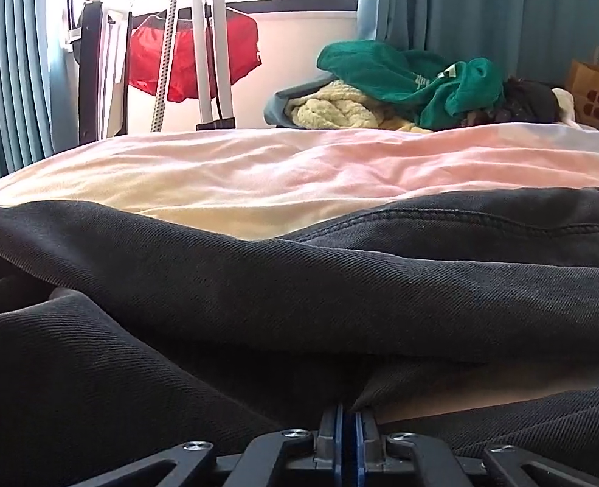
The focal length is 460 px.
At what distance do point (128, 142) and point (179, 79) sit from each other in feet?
2.419

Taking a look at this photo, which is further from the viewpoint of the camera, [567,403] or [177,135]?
[177,135]

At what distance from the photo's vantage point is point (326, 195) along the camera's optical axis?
394 millimetres

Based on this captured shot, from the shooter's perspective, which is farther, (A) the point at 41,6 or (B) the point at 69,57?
(B) the point at 69,57

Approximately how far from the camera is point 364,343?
0.168 metres

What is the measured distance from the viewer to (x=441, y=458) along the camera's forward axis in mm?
85

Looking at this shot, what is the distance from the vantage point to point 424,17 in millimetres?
1474

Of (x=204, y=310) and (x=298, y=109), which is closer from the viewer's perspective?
(x=204, y=310)

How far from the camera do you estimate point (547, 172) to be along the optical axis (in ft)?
1.469

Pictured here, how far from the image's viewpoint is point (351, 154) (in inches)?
18.55

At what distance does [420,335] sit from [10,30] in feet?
5.755

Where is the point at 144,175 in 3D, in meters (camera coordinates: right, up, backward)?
(-0.149, 0.068, -0.416)

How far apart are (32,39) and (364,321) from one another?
1673mm

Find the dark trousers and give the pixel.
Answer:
(405, 285)

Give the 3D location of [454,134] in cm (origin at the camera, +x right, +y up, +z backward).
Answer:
(18.2, 13.5, -51.6)

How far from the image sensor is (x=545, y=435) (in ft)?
0.407

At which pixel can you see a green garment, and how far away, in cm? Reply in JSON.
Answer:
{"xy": [405, 75], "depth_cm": 140.4}

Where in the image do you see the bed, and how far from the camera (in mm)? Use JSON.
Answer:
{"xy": [320, 170], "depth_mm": 434}

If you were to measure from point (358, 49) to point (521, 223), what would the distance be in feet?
4.123

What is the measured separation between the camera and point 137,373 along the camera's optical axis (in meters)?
0.139
